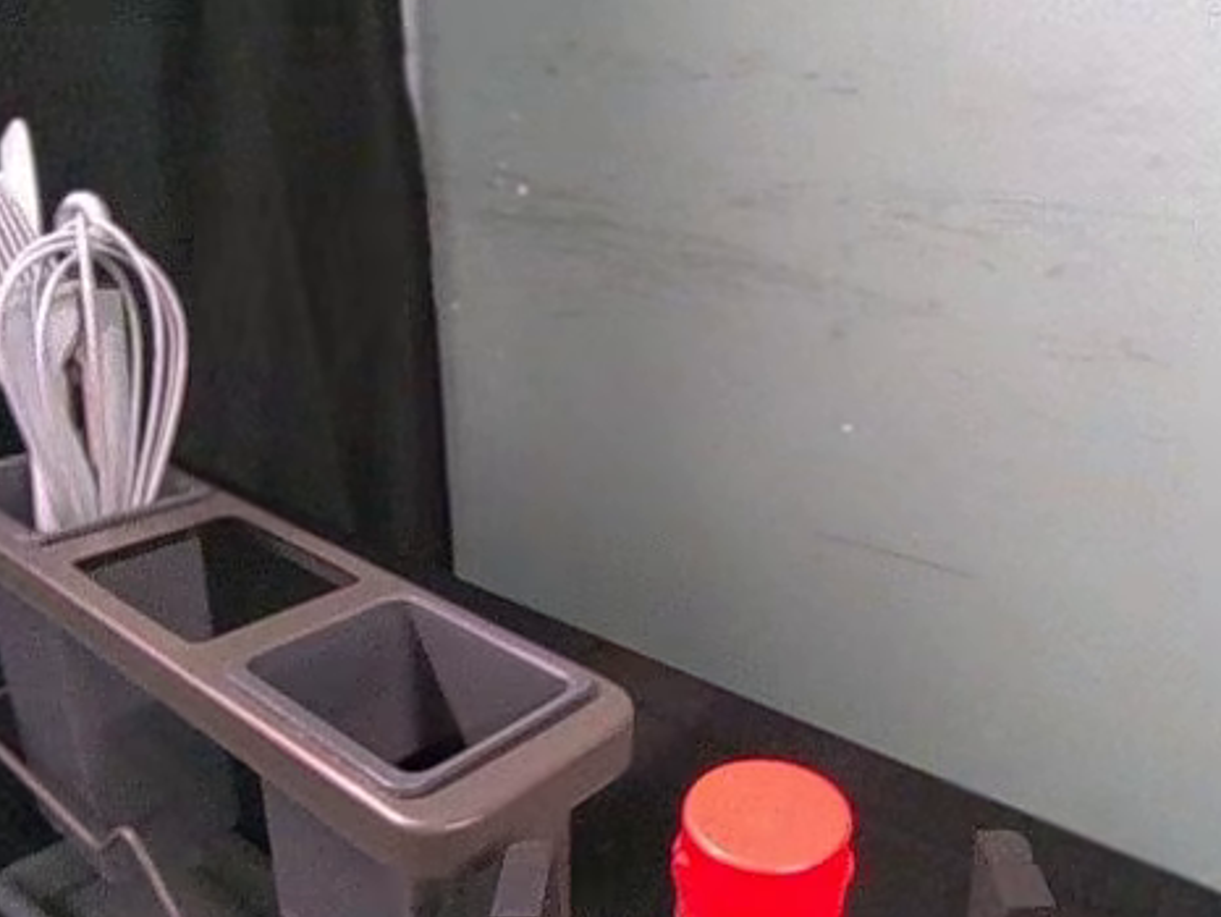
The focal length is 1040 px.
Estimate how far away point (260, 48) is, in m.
0.82
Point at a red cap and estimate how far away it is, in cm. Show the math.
Position in the image: (763, 860)
Opposite edges: (674, 867), (852, 867)
Size in pixels = 852 - 674 = 178 px
Physical size ~ 3.1 cm
Depth = focal length * physical size / size in pixels = 1040 * 3.1 / 178 = 18.1 cm
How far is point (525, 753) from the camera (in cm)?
20.0
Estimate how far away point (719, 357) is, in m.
0.83
